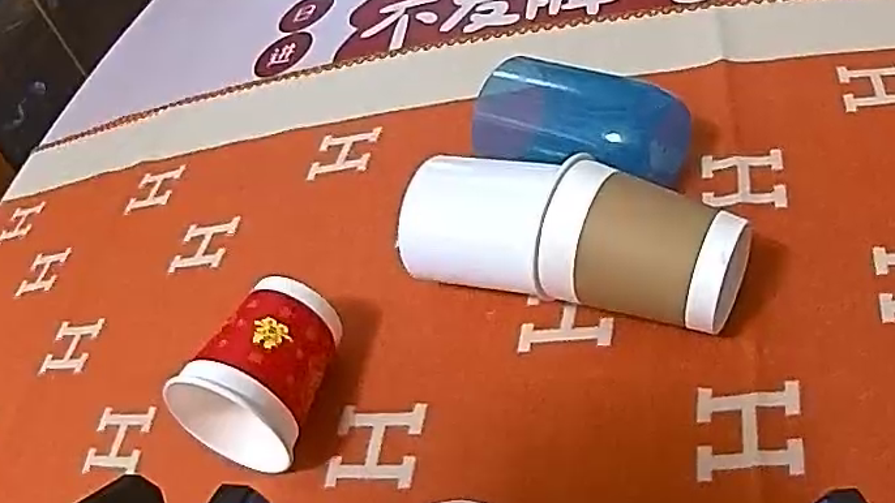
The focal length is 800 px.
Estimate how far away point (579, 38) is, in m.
0.565
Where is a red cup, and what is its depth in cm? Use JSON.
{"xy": [245, 392], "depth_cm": 35.2}
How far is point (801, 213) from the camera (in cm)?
41.0
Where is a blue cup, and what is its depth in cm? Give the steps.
Position in the image: (536, 110)
Edge pixels: (476, 102), (691, 135)
Span in pixels = sqrt((691 - 476)^2 + (135 - 102)^2) = 218 px
Real span: about 12.1 cm
Depth = focal length * real span / span in pixels = 800 * 12.1 / 218 = 44.4 cm
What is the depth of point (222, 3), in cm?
80.6
